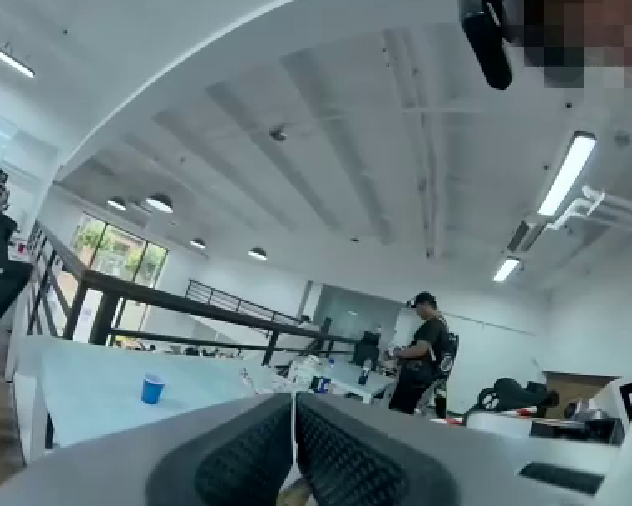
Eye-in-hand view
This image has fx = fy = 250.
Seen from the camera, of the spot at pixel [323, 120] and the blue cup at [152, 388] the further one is the spot at pixel [323, 120].
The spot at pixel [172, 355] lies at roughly 111 centimetres from the camera.
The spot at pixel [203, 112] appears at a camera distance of 388 centimetres.
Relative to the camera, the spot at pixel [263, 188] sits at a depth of 601 centimetres.
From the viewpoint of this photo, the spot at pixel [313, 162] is 467 centimetres away.
